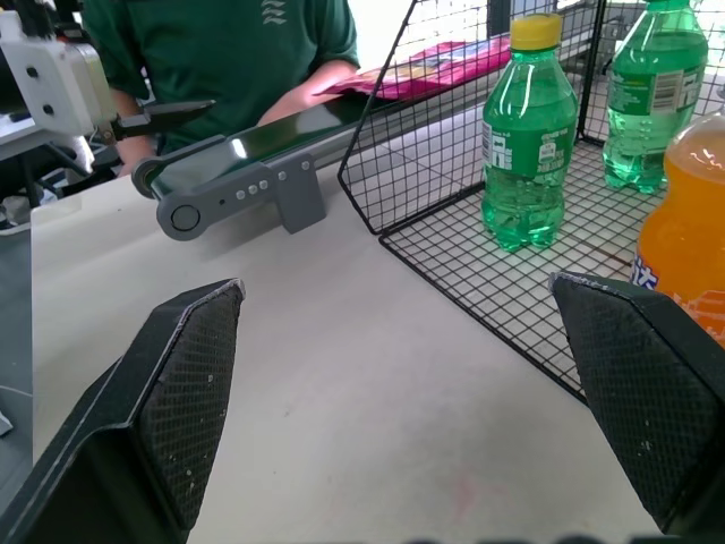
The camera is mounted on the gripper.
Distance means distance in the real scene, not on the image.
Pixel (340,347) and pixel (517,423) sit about 12.1 cm from each other.
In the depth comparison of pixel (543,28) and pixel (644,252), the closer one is pixel (644,252).
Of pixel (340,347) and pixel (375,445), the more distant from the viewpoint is pixel (340,347).
